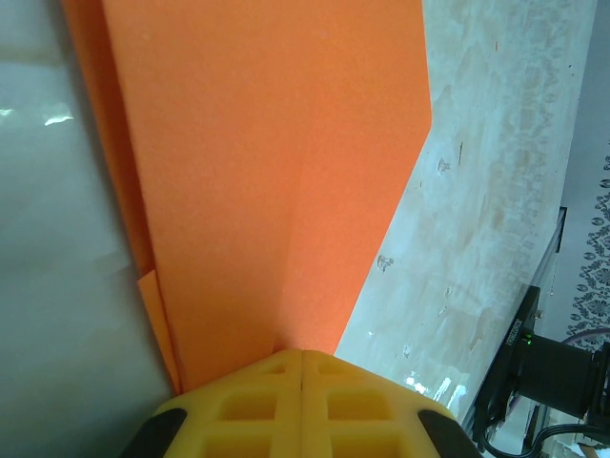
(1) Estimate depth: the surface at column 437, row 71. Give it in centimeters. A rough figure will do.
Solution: Depth: 13 centimeters.
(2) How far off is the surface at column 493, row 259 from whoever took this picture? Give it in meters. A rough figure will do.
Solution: 0.26 meters.
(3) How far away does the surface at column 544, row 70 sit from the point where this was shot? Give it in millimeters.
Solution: Roughly 265 millimeters from the viewpoint.
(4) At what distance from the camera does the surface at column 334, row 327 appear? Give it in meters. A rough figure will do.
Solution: It's about 0.11 meters away.
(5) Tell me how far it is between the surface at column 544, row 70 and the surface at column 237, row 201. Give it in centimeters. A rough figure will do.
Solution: roughly 29 centimeters
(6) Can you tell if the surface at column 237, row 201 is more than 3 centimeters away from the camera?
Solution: yes
